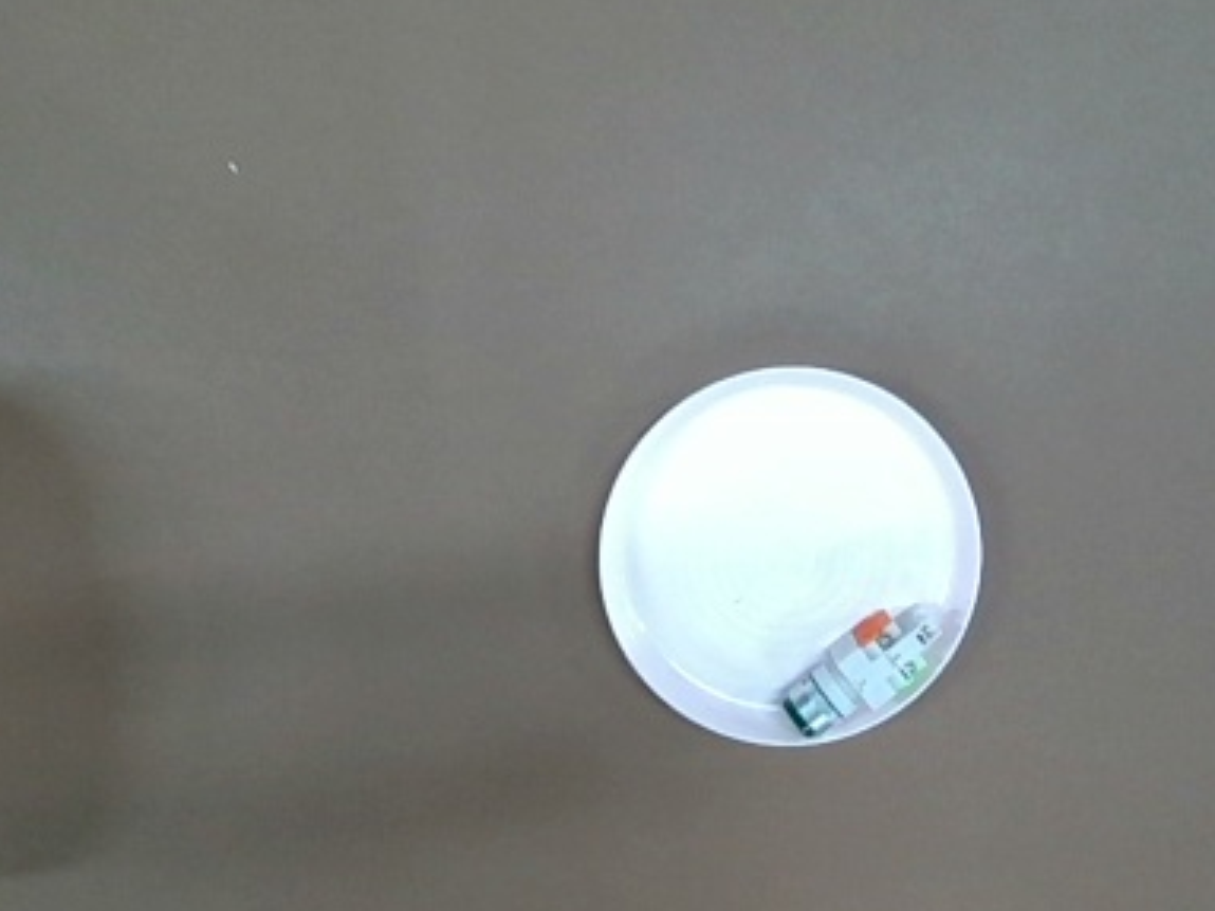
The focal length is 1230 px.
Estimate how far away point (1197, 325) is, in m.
0.59
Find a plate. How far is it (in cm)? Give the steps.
Pixel: (791, 503)
Endpoints: (789, 366), (789, 744)
Span in the image = 744 - 366 = 378 px
Physical span ≈ 18.4 cm
Distance from the camera = focal length * physical span / span in the image = 1230 * 18.4 / 378 = 59.9 cm
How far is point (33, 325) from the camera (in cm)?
59.1
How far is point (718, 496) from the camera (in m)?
0.60
